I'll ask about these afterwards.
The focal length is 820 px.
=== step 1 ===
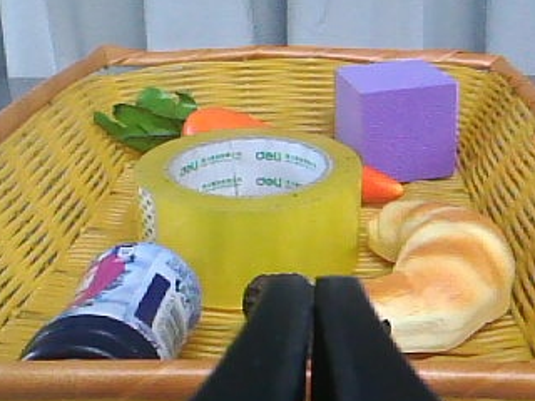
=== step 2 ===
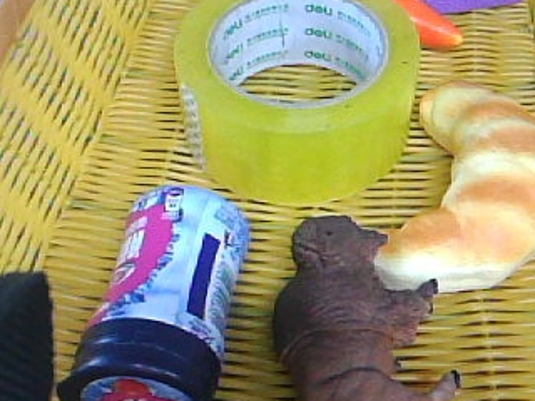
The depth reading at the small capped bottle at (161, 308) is 10.8 inches.
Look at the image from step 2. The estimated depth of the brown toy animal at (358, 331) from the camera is 11.5 inches.
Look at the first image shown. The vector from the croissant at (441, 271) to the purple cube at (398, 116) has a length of 6.7 inches.
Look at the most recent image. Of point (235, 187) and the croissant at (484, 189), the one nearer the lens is the croissant at (484, 189).
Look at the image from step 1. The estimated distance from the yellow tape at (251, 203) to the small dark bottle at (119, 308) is 3.9 inches.
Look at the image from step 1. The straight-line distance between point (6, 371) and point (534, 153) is 11.7 inches.
